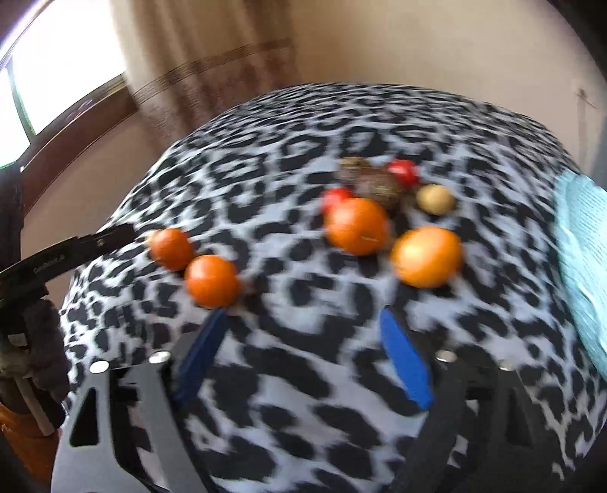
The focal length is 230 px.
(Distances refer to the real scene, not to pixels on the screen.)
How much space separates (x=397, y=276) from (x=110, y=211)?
82.5cm

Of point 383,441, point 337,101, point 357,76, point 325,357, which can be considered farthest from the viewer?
point 357,76

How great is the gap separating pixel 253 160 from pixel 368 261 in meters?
0.201

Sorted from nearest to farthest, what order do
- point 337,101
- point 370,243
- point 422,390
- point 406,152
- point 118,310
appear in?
1. point 422,390
2. point 370,243
3. point 118,310
4. point 406,152
5. point 337,101

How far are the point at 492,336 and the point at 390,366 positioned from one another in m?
0.074

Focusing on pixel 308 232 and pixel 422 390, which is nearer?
pixel 422 390

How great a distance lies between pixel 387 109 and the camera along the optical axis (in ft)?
1.003

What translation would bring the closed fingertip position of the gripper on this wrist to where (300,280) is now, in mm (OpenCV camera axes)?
(-1, -15, 34)

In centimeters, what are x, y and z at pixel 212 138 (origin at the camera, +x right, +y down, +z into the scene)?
(-14.8, -18.5, 34.3)

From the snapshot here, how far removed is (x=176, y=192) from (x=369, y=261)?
0.256 metres

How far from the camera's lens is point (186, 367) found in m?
0.070

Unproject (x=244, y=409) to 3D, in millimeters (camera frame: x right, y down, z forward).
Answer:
(-33, 94, 111)

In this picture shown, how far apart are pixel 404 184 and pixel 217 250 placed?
174 mm

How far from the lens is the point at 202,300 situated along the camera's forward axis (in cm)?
14.8

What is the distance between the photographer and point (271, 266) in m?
0.176

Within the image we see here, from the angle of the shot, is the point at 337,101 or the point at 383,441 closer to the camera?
the point at 383,441

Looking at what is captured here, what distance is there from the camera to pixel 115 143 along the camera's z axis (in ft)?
1.698

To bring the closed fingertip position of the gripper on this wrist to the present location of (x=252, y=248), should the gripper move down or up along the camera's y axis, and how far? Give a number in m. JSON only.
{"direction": "up", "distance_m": 0.037}

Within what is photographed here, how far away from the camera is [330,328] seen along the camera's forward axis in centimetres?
13.8

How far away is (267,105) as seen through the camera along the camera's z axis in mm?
412

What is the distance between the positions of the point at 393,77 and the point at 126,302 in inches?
50.09

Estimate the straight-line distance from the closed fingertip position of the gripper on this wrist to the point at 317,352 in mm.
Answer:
27

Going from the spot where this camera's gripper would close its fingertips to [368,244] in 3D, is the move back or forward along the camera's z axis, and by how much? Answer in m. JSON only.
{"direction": "forward", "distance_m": 0.020}

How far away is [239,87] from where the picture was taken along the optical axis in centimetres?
76.3

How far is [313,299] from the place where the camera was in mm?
152

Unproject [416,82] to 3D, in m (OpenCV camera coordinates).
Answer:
(0.549, -0.788, 0.798)

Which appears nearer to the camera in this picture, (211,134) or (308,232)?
(308,232)
